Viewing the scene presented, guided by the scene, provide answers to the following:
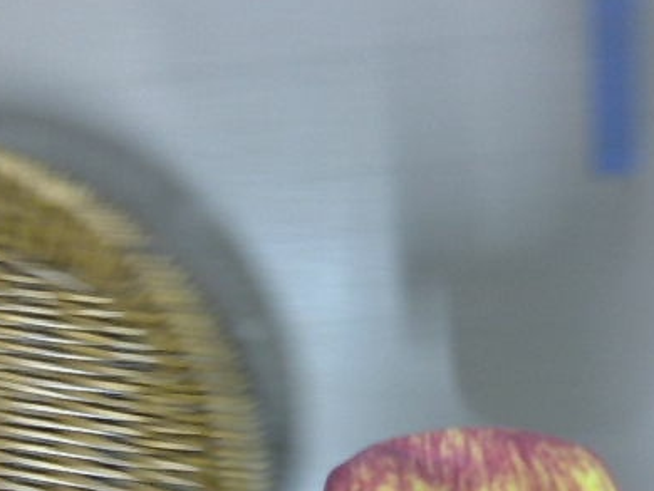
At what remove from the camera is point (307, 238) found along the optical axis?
0.269m

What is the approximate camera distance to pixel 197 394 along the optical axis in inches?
10.70

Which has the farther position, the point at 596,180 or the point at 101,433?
the point at 101,433

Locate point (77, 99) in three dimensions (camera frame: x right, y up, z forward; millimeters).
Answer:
(-84, 49, 276)

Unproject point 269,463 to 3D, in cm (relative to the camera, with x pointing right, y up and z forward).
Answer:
(-2.1, -7.8, 27.6)

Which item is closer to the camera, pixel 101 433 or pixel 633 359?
pixel 633 359

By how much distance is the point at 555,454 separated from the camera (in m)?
0.117

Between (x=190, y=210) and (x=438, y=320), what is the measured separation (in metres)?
0.094

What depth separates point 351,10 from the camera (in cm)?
26.2

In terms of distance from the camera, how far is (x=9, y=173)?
0.258m

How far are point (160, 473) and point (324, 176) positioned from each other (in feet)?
0.395

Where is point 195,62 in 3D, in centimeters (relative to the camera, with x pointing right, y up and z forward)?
(-4.4, 6.1, 27.0)

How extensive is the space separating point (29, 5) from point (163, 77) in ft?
0.167

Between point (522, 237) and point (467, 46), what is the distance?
0.216 ft

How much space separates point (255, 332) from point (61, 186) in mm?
80

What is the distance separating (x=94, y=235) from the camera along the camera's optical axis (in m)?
0.262

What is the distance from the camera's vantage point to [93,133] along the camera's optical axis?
0.276 meters

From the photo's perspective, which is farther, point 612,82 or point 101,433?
point 101,433

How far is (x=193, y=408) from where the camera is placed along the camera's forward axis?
27.3cm

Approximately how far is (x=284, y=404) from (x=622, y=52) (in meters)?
0.165

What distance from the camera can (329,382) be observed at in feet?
0.891
